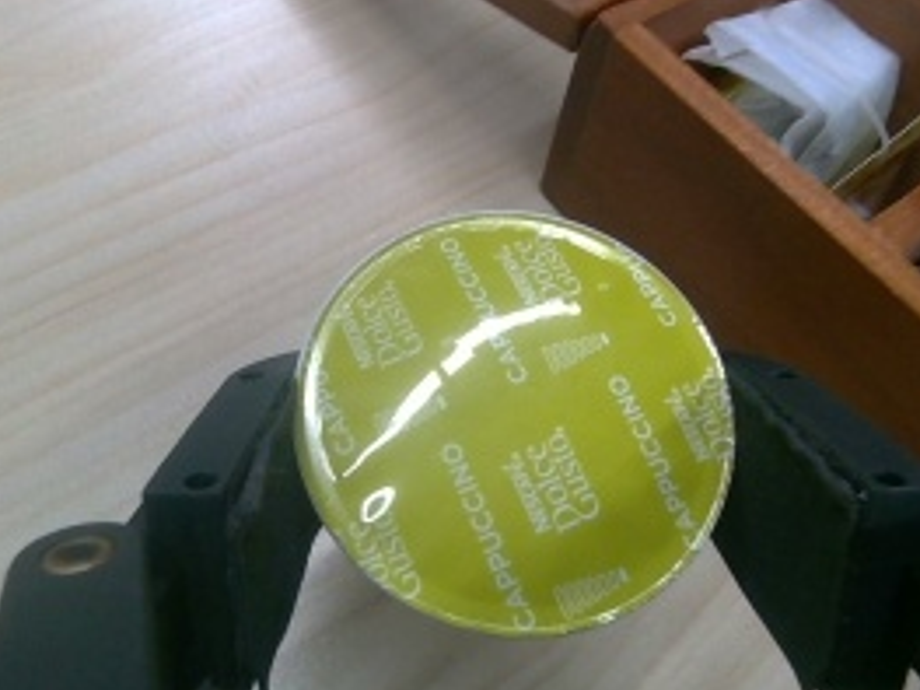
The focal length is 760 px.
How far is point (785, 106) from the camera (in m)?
0.146
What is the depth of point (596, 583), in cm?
7.9
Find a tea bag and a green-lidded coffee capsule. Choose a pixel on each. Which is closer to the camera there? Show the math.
Tea bag: pixel (820, 71), depth ≈ 14.7 cm
Green-lidded coffee capsule: pixel (515, 439), depth ≈ 8.3 cm
Depths: 8.3 < 14.7
Closer to the camera: green-lidded coffee capsule
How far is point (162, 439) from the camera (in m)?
0.150
